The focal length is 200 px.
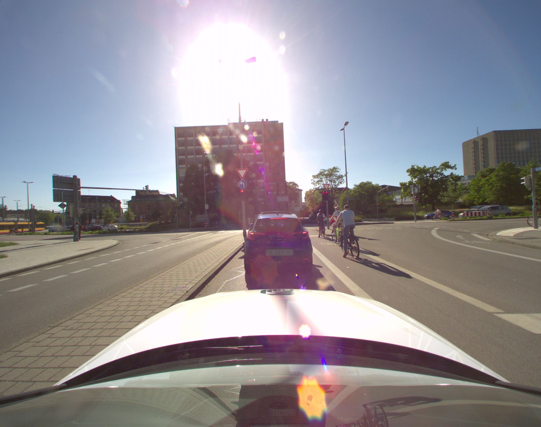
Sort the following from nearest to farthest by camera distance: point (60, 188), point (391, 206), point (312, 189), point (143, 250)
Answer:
point (143, 250), point (60, 188), point (391, 206), point (312, 189)

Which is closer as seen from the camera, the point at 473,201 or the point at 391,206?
the point at 391,206

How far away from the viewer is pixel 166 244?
1240 centimetres

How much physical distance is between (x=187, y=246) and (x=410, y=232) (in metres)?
13.8

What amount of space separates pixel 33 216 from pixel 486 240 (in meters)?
79.5

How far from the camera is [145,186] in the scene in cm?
2701

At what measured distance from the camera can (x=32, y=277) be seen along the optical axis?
6.00m

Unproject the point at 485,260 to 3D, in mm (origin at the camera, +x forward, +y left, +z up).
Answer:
(6048, -6299, -1428)

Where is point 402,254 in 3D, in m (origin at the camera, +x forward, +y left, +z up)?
(7.24, -4.60, -1.48)

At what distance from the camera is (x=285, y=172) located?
80.0m

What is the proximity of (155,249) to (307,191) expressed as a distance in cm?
7136

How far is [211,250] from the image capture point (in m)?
8.21

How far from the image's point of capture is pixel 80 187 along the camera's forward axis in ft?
64.5

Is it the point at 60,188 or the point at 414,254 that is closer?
the point at 414,254

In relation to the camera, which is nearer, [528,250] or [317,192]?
[528,250]

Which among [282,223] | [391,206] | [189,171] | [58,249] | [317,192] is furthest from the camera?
[317,192]

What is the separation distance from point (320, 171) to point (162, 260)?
64593 millimetres

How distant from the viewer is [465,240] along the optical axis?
384 inches

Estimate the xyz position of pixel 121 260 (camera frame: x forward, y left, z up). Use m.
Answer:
(7.67, 5.78, -1.82)

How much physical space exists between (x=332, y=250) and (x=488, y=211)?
2644cm

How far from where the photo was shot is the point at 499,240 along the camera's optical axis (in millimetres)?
9600

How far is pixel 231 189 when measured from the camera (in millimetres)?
50302

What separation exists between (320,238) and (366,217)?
37.2 meters
